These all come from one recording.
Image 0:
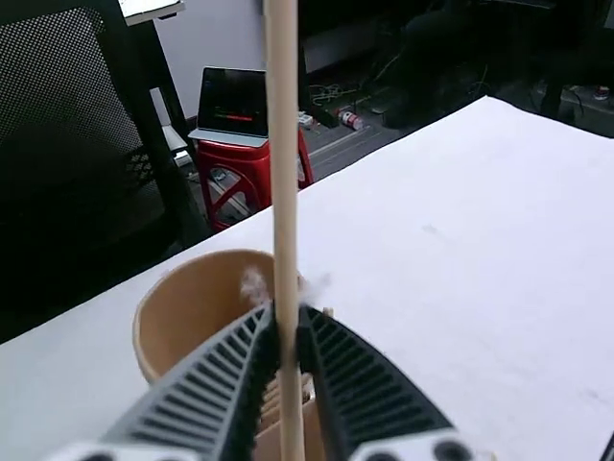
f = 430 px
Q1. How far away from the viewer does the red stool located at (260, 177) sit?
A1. 1286 mm

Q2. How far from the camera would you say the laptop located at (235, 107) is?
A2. 1274 mm

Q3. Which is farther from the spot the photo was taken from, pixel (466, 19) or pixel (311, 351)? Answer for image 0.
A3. pixel (466, 19)

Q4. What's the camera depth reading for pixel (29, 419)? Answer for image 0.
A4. 362 mm

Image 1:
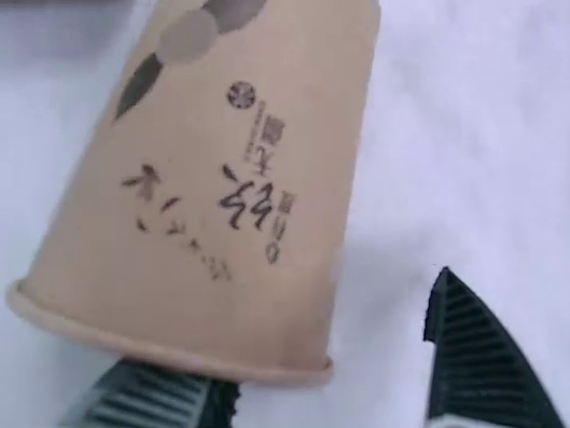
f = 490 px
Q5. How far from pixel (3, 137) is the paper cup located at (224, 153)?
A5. 124 mm

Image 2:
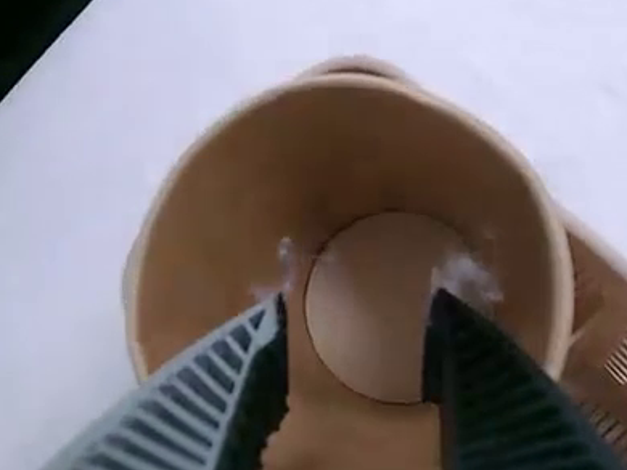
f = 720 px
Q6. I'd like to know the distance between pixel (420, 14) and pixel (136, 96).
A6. 150 mm

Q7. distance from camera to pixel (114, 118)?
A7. 373 mm

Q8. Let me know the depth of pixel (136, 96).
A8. 371 mm

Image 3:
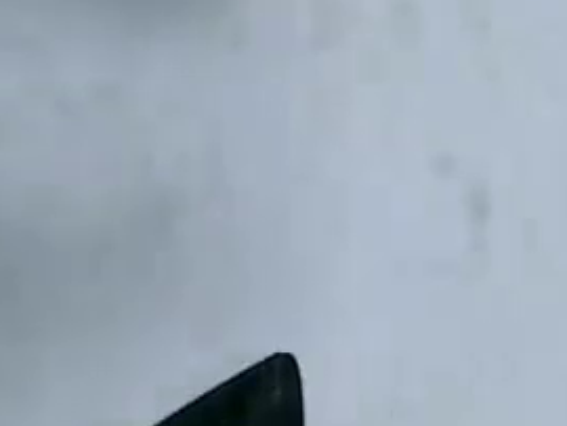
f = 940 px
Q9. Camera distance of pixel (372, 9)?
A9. 213 mm

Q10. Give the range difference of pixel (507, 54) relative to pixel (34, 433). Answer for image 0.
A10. 1269 mm

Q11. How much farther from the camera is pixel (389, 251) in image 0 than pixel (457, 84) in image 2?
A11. 148 mm

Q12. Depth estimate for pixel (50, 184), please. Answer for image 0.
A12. 654 mm

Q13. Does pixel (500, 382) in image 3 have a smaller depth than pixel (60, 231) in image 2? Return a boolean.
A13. true

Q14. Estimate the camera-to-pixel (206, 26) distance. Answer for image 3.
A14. 202 mm

